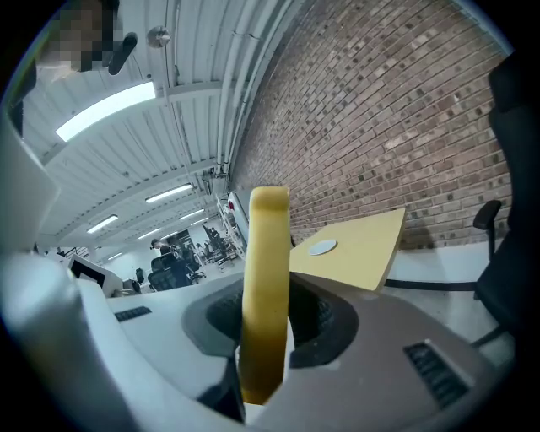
viewer distance to the surface at <195, 170> - 9.4 feet.
the surface at <213, 143> camera range - 8.3 feet.
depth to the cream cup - Not in view.
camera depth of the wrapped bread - Not in the image.
